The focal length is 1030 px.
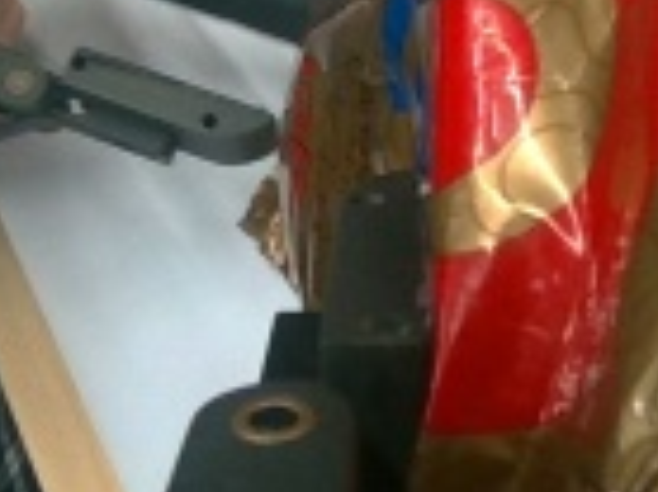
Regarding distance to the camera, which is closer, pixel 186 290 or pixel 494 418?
pixel 494 418

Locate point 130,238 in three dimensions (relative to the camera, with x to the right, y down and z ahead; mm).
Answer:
(-49, -2, 263)

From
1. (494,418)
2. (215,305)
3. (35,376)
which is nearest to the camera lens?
(494,418)

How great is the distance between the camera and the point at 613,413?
0.217 feet

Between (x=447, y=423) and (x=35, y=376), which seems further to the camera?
(x=35, y=376)

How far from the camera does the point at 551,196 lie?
0.228 ft

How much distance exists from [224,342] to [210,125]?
2.32 inches

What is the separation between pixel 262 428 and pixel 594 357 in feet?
0.085

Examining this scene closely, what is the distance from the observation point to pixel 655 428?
64mm

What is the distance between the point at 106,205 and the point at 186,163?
0.026m

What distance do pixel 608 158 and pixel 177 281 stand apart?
189mm

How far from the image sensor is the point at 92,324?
0.852 feet

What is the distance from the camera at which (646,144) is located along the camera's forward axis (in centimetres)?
6.6

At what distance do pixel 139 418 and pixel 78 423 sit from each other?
0.074ft

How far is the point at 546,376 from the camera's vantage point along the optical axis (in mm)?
70

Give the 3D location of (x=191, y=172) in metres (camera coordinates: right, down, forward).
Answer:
(-0.034, -0.019, 0.260)

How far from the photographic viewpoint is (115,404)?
246 mm

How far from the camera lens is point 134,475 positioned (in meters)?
0.235

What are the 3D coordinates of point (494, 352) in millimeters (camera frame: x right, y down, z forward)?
(12, 7, 72)

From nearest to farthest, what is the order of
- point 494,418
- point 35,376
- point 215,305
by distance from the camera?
1. point 494,418
2. point 215,305
3. point 35,376

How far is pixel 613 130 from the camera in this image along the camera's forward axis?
0.068 meters
